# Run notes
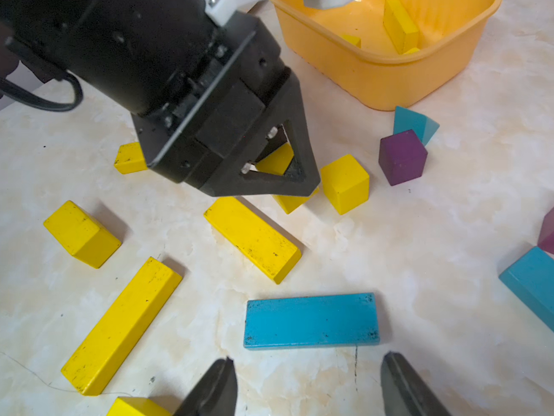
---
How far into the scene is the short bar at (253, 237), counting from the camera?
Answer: ~234 mm
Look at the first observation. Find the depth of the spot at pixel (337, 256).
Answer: ~224 mm
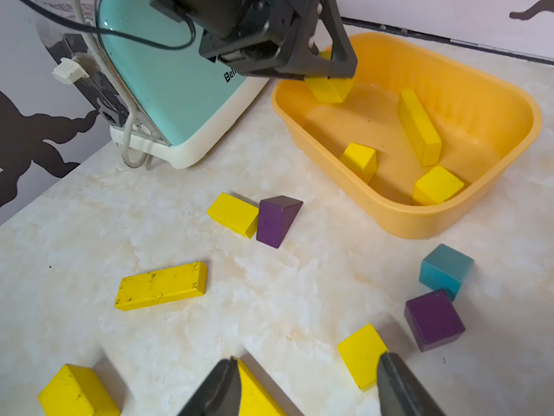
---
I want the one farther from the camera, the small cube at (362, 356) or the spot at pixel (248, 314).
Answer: the spot at pixel (248, 314)
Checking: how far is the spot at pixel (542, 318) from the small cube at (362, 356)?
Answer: ~139 mm
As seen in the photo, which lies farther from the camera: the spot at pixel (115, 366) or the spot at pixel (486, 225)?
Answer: the spot at pixel (115, 366)
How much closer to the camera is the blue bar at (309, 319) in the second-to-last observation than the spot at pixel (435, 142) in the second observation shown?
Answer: 71 mm
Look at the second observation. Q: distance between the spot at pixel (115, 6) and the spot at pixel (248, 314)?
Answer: ~293 mm
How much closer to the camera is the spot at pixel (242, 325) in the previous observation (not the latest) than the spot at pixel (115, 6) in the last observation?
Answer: 68 mm
